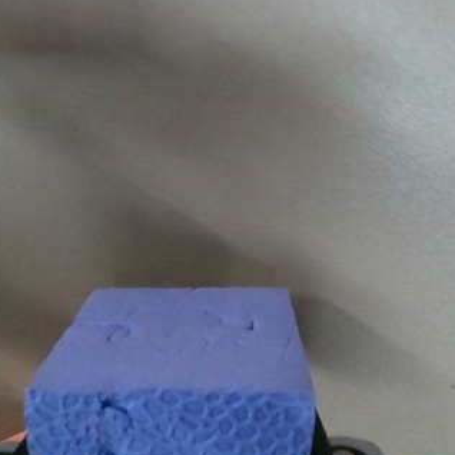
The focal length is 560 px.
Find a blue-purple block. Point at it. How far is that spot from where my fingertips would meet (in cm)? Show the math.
Where the fingertips would meet: at (185, 404), depth ≈ 16.4 cm
Blue-purple block: at (169, 407), depth ≈ 10.8 cm
Forward = object depth - fingertip depth = 10.8 - 16.4 = -5.6 cm
Right of the fingertips ≈ 0.0 cm
Down from the fingertips ≈ -2.0 cm
Straight-line distance = sqrt(forward^2 + right^2 + down^2) = sqrt((-5.6)^2 + 0.0^2 + (-2.0)^2) = 5.9 cm
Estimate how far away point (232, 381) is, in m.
0.110
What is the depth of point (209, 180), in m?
0.183
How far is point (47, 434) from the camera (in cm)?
10.9
